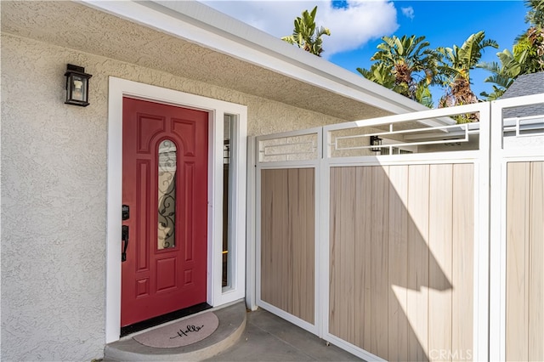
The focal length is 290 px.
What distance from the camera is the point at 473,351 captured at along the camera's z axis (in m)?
2.34

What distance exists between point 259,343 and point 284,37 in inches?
603

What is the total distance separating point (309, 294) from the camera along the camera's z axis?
12.0 feet

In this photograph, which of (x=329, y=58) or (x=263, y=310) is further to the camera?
(x=329, y=58)

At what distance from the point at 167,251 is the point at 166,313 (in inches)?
31.0

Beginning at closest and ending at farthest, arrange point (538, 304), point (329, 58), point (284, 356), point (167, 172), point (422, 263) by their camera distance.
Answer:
point (538, 304) < point (422, 263) < point (284, 356) < point (167, 172) < point (329, 58)

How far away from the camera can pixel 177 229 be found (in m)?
3.84

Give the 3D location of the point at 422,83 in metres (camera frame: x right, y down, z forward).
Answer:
(9.10, -5.90, 17.55)

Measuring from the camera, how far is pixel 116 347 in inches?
119

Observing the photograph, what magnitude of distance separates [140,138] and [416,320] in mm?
3551

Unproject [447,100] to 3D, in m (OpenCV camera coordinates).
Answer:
(9.38, -4.29, 15.47)

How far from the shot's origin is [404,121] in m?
2.81

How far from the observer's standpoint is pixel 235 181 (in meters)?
4.37

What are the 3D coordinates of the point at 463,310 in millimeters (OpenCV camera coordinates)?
(1595, 1079, 2408)

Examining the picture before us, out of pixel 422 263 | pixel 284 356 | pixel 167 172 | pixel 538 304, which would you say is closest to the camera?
pixel 538 304

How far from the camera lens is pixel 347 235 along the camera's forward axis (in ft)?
10.7

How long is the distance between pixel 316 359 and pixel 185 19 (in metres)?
3.57

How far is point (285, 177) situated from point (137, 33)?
2.36 metres

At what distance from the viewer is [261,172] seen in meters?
4.36

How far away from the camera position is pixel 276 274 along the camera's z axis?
13.5ft

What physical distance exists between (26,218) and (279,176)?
9.16 feet

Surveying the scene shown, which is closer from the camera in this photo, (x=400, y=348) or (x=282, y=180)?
(x=400, y=348)

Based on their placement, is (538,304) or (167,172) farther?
(167,172)
